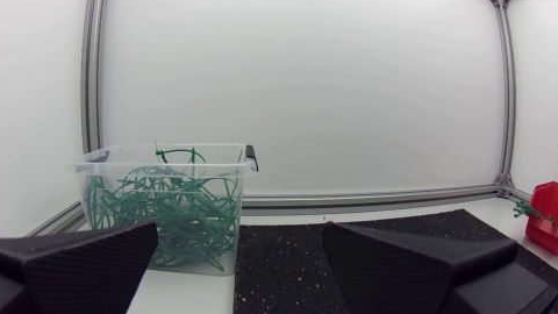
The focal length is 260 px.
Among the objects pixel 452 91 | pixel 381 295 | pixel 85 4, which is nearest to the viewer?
pixel 381 295

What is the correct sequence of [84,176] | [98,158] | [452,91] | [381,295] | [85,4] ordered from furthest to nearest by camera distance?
[452,91], [85,4], [98,158], [84,176], [381,295]

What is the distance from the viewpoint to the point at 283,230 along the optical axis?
499mm

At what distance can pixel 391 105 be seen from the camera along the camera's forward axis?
0.651 metres

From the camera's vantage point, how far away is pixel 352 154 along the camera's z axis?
0.657 meters

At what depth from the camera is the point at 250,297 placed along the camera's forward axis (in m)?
0.300

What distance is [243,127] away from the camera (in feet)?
2.000

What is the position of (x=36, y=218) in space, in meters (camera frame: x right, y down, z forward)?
(-0.450, 0.118, 0.330)

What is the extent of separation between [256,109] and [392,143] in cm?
37.4

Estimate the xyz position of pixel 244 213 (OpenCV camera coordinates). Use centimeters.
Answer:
(-7.8, 13.1, 59.7)

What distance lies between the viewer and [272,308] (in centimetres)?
28.1

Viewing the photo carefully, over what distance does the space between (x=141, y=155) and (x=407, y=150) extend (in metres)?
0.664

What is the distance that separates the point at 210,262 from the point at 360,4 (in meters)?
0.685

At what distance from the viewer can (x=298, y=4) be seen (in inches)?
22.61

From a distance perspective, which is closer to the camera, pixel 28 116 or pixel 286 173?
pixel 28 116

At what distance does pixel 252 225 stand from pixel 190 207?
0.245m

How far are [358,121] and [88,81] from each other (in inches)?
26.54

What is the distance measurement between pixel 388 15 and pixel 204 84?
1.744ft

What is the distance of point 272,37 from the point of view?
1.912 feet

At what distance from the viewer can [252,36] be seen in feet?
1.890

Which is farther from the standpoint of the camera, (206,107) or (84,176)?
(206,107)

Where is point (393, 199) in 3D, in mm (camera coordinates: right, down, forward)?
(307, 110, 650)

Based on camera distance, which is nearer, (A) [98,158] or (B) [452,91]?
(A) [98,158]
